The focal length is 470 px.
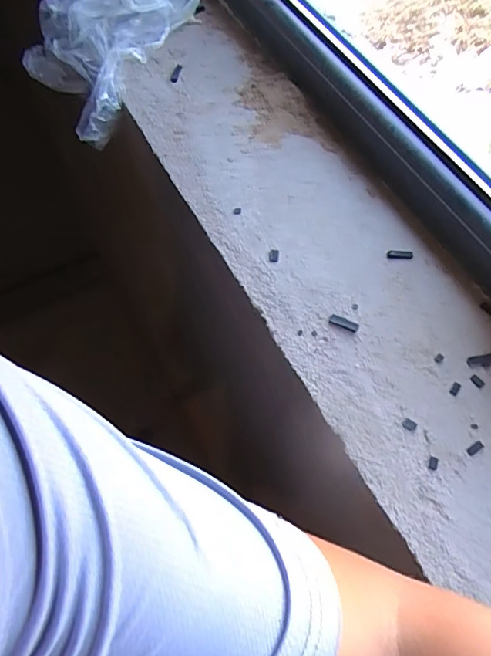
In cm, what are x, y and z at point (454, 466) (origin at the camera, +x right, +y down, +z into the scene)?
(19.3, 12.7, 44.6)

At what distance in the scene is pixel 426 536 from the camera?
41.9cm

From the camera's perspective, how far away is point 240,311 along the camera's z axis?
2.847 ft

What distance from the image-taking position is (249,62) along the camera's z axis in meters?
0.661

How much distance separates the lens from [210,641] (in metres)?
0.175

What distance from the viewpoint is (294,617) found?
0.193 m

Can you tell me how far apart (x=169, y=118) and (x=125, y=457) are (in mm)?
536

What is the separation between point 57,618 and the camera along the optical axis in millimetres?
150

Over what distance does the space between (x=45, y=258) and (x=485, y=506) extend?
88.7 cm

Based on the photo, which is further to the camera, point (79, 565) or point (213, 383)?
point (213, 383)

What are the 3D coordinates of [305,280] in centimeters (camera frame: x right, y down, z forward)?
(6.6, -5.3, 51.7)

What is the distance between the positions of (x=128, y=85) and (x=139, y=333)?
47.7cm

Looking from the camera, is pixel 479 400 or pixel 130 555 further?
pixel 479 400

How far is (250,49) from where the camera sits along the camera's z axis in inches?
26.15

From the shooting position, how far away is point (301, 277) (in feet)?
1.700

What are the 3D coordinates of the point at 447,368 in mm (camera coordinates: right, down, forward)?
(205, 40, 485)

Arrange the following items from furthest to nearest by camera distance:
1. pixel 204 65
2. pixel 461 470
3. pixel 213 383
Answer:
pixel 213 383
pixel 204 65
pixel 461 470

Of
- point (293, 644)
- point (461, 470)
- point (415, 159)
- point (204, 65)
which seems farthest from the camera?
point (204, 65)

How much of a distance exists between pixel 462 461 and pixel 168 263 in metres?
0.570

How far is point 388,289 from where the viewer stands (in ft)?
1.707

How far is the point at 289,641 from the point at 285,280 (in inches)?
14.55

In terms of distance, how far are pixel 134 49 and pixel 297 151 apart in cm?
25.1

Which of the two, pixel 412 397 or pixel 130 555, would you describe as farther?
pixel 412 397
